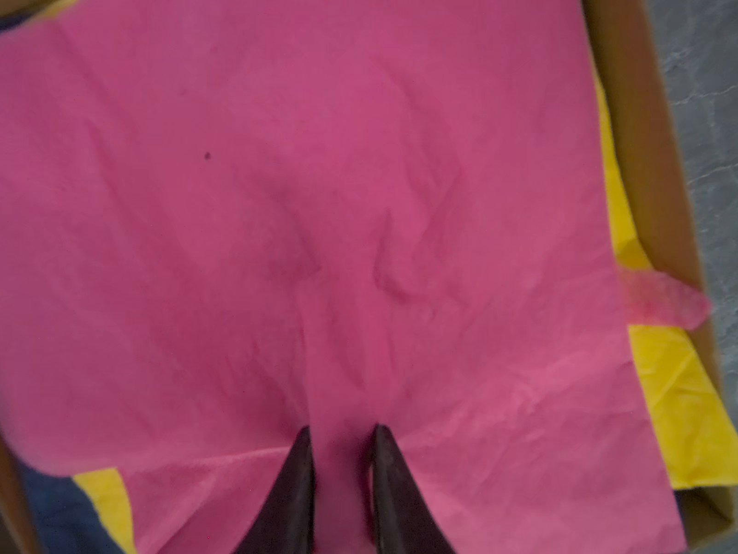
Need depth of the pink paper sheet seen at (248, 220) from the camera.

Somewhere near 0.089 m.

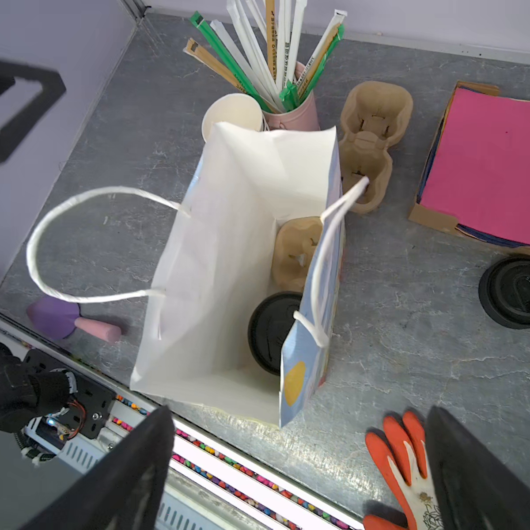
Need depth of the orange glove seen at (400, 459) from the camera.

Somewhere near 0.386 m.

